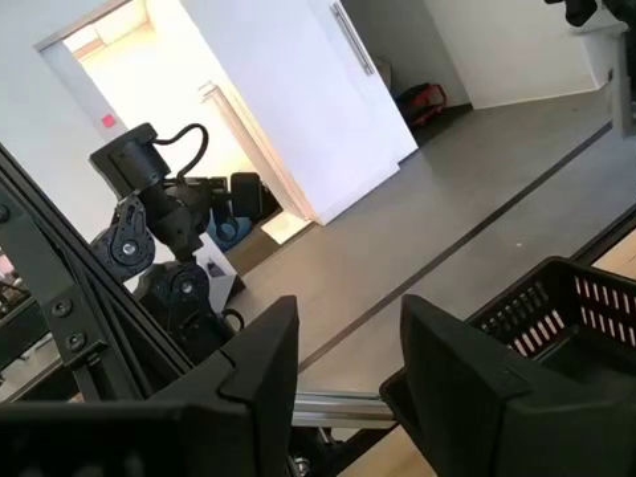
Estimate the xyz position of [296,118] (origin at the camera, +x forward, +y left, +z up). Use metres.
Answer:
(2.583, 0.132, 0.720)

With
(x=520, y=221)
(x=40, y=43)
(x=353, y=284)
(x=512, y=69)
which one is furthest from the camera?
(x=512, y=69)

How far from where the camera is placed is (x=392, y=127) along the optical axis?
2858 millimetres

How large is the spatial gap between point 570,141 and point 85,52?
266.6 cm

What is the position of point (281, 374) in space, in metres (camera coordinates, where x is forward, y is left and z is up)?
(0.075, 0.006, -0.024)

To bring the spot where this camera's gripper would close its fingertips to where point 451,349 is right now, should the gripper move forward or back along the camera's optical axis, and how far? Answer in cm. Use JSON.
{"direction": "back", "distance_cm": 3.3}

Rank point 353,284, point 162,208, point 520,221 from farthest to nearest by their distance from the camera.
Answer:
point 353,284 → point 520,221 → point 162,208

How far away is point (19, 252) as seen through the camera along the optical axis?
0.604 ft

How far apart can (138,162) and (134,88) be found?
2446 mm

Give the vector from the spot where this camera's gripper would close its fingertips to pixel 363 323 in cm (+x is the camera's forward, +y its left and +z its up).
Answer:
(154.3, -16.6, -30.9)

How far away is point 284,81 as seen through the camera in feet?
8.282

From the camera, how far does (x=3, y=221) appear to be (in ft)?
0.611

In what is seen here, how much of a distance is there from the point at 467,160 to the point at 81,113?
2.206 meters

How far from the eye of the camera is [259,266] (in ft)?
9.150

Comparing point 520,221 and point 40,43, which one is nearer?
point 520,221

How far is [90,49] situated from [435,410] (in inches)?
117.15

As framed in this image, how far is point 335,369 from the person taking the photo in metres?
1.508

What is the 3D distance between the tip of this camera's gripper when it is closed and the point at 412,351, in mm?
20

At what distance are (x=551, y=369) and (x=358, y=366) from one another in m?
1.212

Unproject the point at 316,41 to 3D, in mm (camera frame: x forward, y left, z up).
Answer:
(2557, 13, 1172)

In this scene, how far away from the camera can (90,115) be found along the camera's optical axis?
2.430 meters

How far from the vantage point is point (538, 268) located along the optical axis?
294mm

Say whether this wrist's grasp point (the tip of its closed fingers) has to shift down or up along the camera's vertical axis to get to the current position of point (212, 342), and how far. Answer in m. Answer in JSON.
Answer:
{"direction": "down", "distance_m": 0.087}

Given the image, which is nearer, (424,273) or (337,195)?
(424,273)

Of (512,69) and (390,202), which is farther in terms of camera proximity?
(512,69)

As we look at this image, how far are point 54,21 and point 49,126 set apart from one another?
0.565 meters

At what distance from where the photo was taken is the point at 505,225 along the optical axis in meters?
1.738
